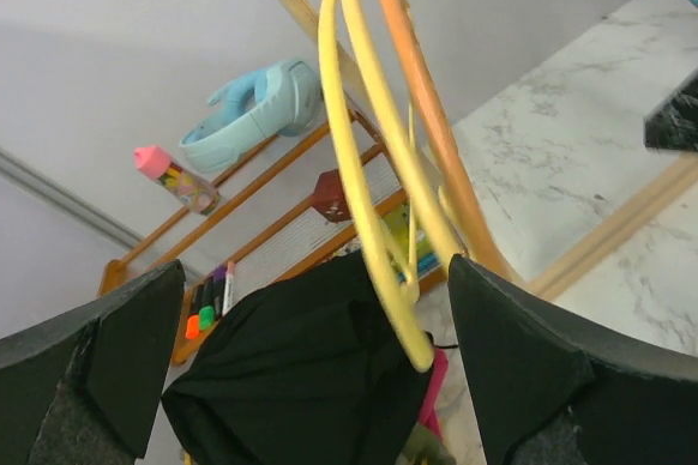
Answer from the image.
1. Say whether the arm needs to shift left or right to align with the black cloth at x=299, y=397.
Left
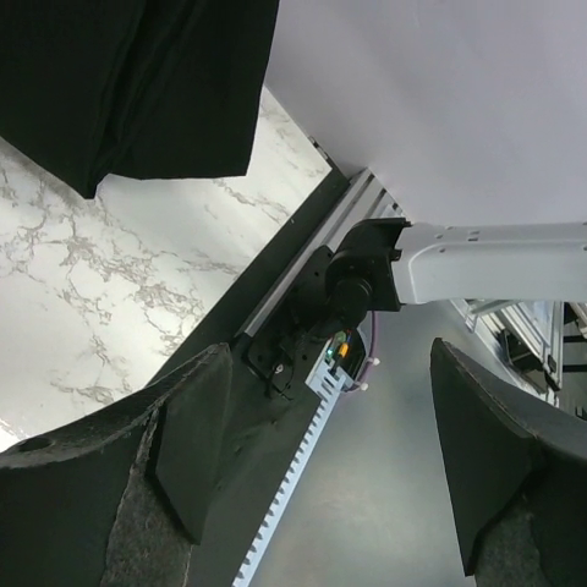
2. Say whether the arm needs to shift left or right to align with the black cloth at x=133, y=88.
Left
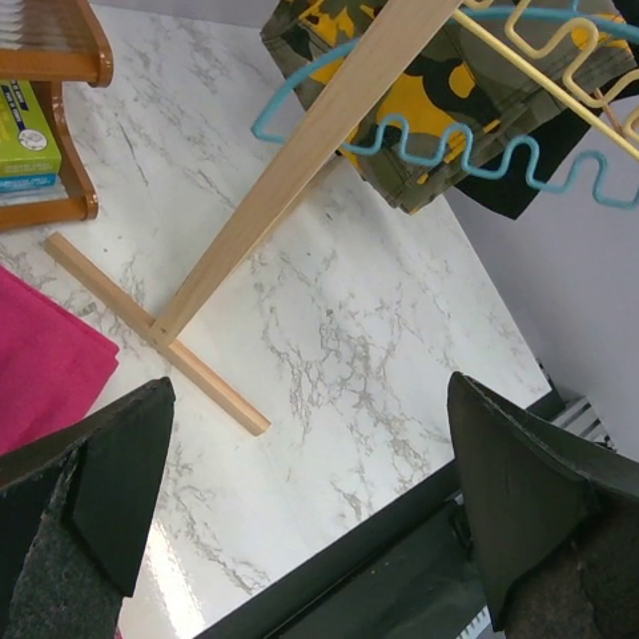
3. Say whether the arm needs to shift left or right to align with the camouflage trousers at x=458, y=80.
Right
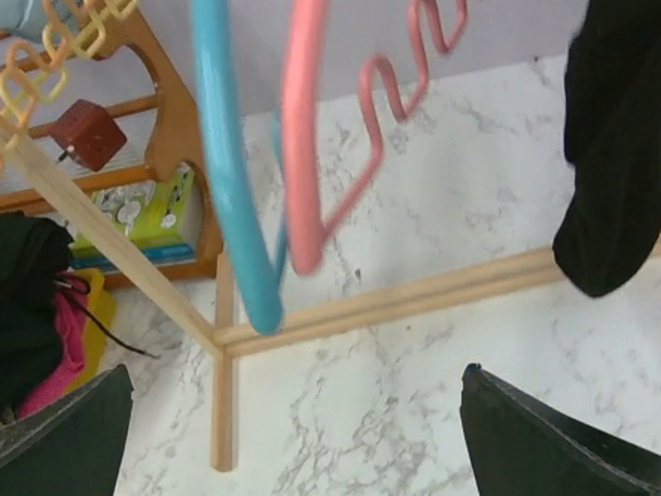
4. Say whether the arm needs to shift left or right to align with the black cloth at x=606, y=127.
Right
